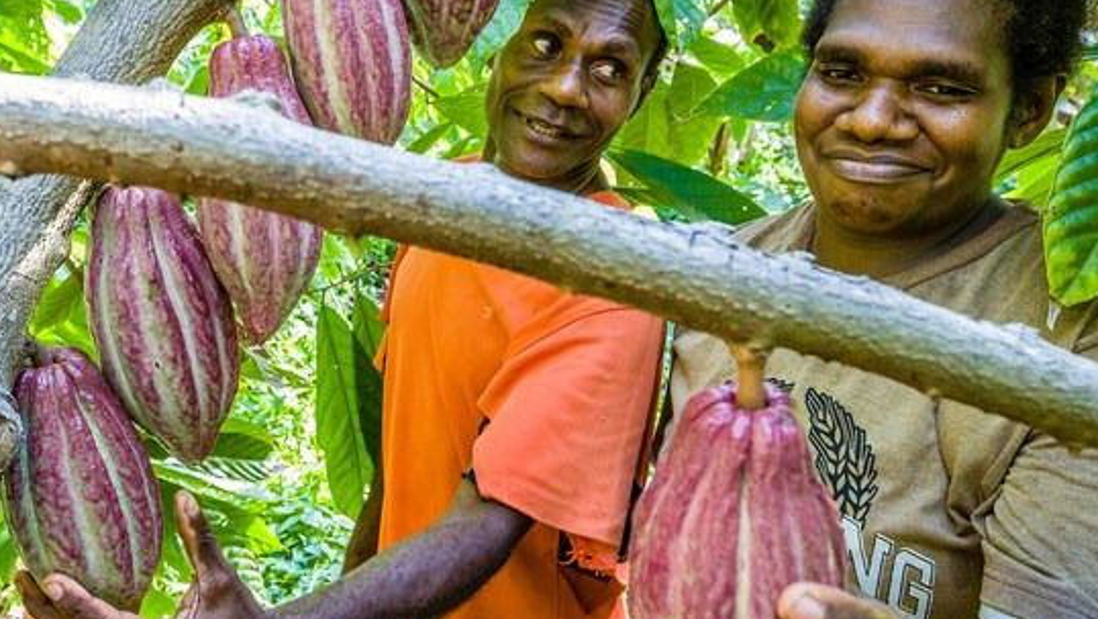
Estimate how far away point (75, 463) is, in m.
0.88
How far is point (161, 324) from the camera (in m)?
0.90
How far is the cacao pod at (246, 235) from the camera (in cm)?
91.0
